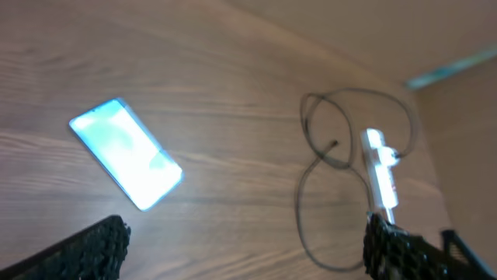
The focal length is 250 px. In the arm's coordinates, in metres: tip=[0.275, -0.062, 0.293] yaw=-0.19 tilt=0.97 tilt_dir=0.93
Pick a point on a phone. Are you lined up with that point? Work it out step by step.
Phone: pixel (119, 141)
Spot straight below the gripper: (124, 235)
Offset right in the image ≈ -0.028 m
Offset up in the image ≈ 0.126 m
Image right, in the arm's axes = (cos(yaw), sin(yaw)) = (cos(-0.19), sin(-0.19)) = (0.982, -0.189)
Image up, in the arm's axes = (-sin(yaw), cos(yaw)) = (0.189, 0.982)
Move = offset right × image right + offset up × image up = -0.028 × (0.982, -0.189) + 0.126 × (0.189, 0.982) = (-0.004, 0.129) m
New position = tip + move = (0.275, -0.062) + (-0.004, 0.129) = (0.271, 0.067) m
Length of the move = √((-0.004)² + 0.129²) = 0.129 m
Lined up (within 0.02 m)? 0.129 ≥ 0.02, so no
